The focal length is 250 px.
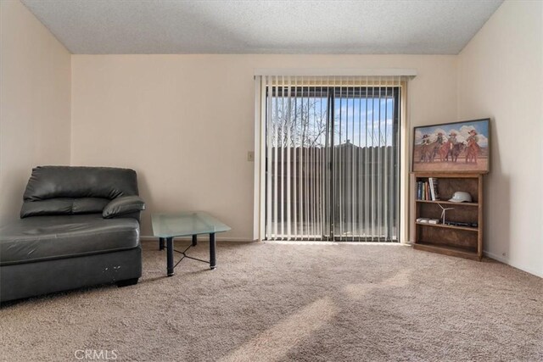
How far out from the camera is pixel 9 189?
2.38 meters

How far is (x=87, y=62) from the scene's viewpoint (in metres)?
3.18

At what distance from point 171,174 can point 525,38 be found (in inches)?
152

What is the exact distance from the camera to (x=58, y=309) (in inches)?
62.2

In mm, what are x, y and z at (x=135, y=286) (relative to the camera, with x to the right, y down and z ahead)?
(-1014, 790, 1895)

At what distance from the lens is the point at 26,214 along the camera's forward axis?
227 centimetres

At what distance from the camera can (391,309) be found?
1.60m

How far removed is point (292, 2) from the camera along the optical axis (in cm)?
245

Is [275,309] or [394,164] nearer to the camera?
[275,309]

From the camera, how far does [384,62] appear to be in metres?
3.16

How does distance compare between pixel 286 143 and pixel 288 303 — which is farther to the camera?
pixel 286 143

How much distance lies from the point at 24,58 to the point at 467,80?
4751mm

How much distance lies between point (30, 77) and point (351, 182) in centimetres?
363

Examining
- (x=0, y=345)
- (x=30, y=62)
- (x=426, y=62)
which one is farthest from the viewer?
(x=426, y=62)

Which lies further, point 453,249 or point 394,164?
point 394,164

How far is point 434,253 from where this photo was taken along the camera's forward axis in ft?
8.93

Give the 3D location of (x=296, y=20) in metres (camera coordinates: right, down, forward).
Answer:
(0.26, -1.67, 2.65)

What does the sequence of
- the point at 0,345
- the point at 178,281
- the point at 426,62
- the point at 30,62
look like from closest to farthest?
the point at 0,345
the point at 178,281
the point at 30,62
the point at 426,62

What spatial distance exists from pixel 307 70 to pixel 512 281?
9.28ft

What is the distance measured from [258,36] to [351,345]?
3.00 m

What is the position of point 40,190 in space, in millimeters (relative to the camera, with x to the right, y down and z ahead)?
(-2172, 88, 2391)

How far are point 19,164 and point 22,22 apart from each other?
4.46ft

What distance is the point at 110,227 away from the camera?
1840 millimetres
